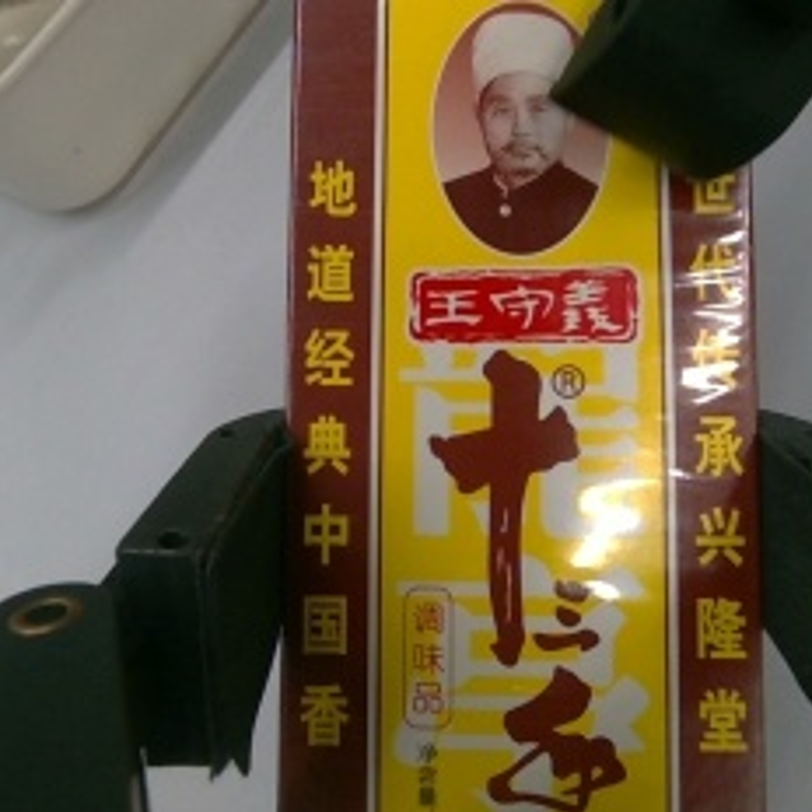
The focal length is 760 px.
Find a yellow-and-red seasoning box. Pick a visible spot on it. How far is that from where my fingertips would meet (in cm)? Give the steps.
Where the fingertips would meet: at (499, 470), depth ~ 11.4 cm
Yellow-and-red seasoning box: at (523, 673), depth ~ 8.2 cm
Ahead = object depth - fingertip depth = 8.2 - 11.4 = -3.2 cm
Right of the fingertips ~ 0.0 cm
Down from the fingertips ~ 2.0 cm
Straight-line distance = sqrt(ahead**2 + right**2 + down**2) = sqrt((-3.2)**2 + 0.0**2 + 2.0**2) = 3.8 cm
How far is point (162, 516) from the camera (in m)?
0.069
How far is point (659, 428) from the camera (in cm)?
8.3
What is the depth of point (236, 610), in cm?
7.0
